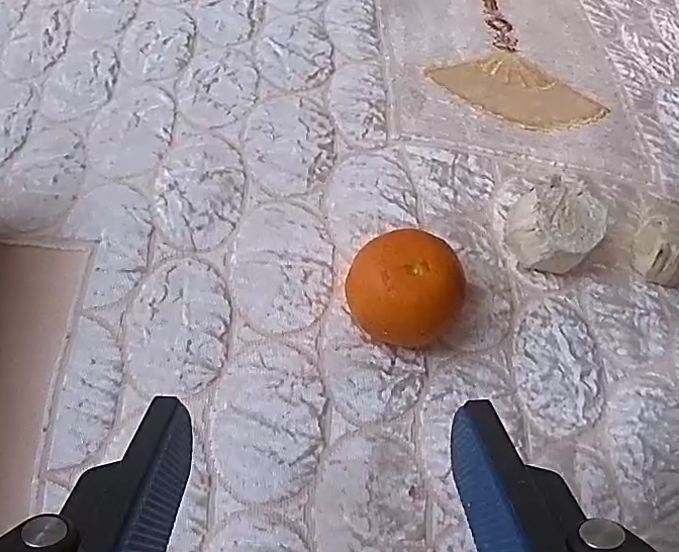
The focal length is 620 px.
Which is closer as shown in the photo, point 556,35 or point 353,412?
point 353,412

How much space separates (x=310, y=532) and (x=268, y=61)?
0.17 m

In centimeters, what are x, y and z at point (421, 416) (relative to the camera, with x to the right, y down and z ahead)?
(2.3, 3.8, 16.6)

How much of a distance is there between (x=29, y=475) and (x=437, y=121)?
0.18m

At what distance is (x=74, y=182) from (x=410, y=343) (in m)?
0.12

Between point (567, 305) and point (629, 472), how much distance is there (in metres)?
0.06

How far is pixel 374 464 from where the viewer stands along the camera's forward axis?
15.8 cm

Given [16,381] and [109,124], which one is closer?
[16,381]

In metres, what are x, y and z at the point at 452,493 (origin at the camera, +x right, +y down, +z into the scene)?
(0.030, 0.057, 0.156)

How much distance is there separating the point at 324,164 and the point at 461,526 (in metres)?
0.12

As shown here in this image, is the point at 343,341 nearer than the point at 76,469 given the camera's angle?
No

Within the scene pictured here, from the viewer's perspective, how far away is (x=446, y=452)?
161 mm

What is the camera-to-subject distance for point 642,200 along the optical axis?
0.701 ft

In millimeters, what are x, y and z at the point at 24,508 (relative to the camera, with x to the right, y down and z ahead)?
(-82, 61, 141)

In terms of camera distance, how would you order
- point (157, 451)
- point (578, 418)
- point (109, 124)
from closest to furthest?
point (157, 451)
point (578, 418)
point (109, 124)

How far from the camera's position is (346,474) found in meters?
0.16

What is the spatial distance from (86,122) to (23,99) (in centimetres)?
3.2

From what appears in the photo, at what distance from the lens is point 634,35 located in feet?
0.86

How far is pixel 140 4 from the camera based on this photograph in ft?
0.79

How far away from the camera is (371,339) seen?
0.17 metres

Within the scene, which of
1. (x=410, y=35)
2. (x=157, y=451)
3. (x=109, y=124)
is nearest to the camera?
(x=157, y=451)

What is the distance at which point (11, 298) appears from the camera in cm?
16.9

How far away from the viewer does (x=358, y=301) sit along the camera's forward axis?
16.5 centimetres
